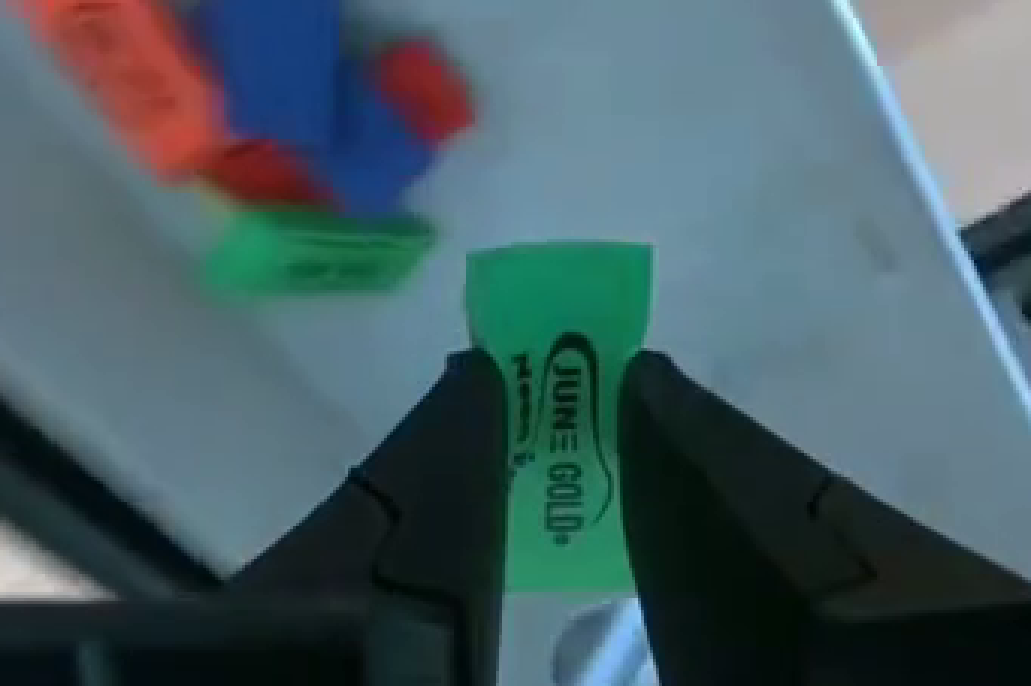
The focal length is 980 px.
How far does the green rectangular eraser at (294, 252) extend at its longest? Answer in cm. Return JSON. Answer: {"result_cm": 4.3}
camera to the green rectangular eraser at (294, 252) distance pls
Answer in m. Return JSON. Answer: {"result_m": 0.189}
